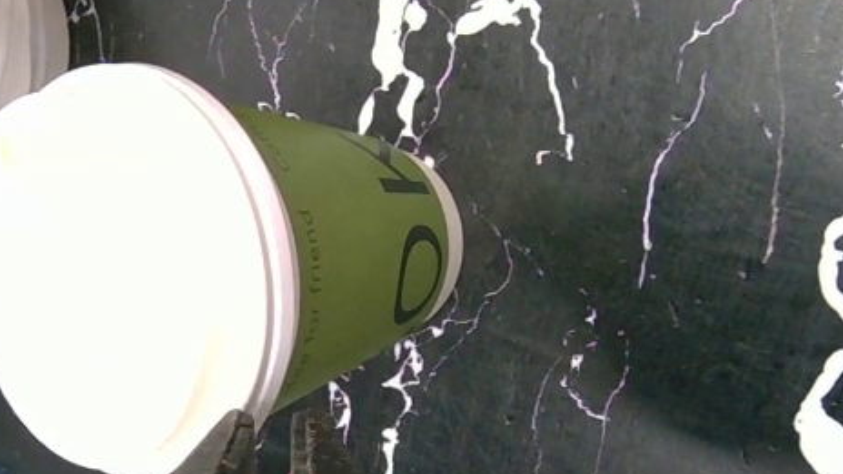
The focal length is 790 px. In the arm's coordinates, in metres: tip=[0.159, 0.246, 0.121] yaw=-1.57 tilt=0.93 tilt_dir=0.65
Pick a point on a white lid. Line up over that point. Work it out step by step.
White lid: pixel (128, 278)
Where the gripper would land: (511, 339)
Gap right in the picture: about -0.029 m
Gap up in the picture: about 0.027 m
Picture right, in the arm's axes = (cos(yaw), sin(yaw)) = (cos(-1.57), sin(-1.57)) = (0.001, -1.000)
Picture up, in the arm's axes = (-sin(yaw), cos(yaw)) = (1.000, 0.001)
Move = gap right * picture right + gap up * picture up = -0.029 * (0.001, -1.000) + 0.027 * (1.000, 0.001) = (0.027, 0.029) m
Target = tip + move = (0.159, 0.246) + (0.027, 0.029) = (0.186, 0.275) m
Distance to move = sqrt(0.027^2 + 0.029^2) = 0.040 m
Lined up to begin with (within 0.02 m)? 0.040 >= 0.02, so no
